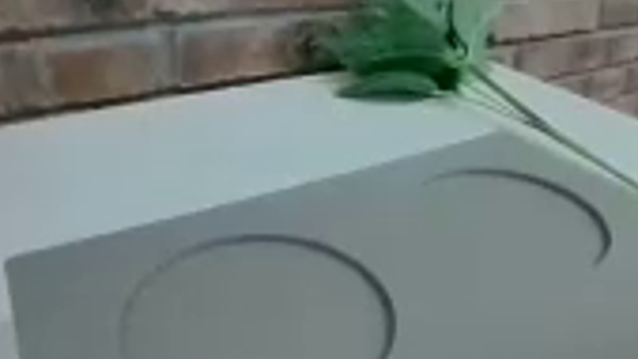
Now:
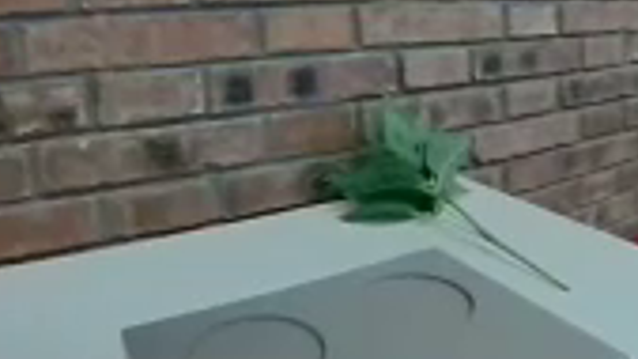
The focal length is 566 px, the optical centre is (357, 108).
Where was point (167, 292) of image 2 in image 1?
[96, 198]
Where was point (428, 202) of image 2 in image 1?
[452, 77]
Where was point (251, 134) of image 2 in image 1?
out of view
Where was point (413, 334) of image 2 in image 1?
[533, 272]
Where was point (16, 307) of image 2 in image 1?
out of view
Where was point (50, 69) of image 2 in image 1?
out of view
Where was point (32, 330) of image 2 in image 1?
out of view
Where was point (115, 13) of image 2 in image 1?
out of view
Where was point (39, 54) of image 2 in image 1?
out of view
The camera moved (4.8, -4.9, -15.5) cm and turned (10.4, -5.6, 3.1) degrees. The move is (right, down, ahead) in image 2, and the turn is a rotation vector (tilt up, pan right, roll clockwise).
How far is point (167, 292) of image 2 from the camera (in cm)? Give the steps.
Match in image 1: (96, 198)
Lens distortion: too large to triangulate
Depth ≈ 46.6 cm
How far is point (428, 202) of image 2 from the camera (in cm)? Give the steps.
Match in image 1: (452, 77)
Lens distortion: small
Corrected for the turn = (452, 77) rotated by (-10.4, 5.6, -3.1) degrees = (512, 174)
Parallax in x = 512 - 428 = 84 px
Pixels from centre = 512 - 357 = 155 px
Depth = (focal length * move right - pixels from centre * move ahead) / parallax = (566 * 4.8 - 155 * (-15.5)) / 84 = (2716.8 - (-2402.5)) / 84 = 5119.3 / 84 = 60.9 cm
